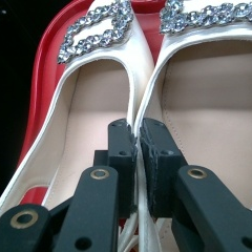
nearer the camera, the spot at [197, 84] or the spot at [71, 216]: The spot at [71, 216].
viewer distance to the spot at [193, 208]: 6 cm.
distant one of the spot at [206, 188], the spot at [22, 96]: The spot at [22, 96].
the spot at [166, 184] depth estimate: 8 cm.
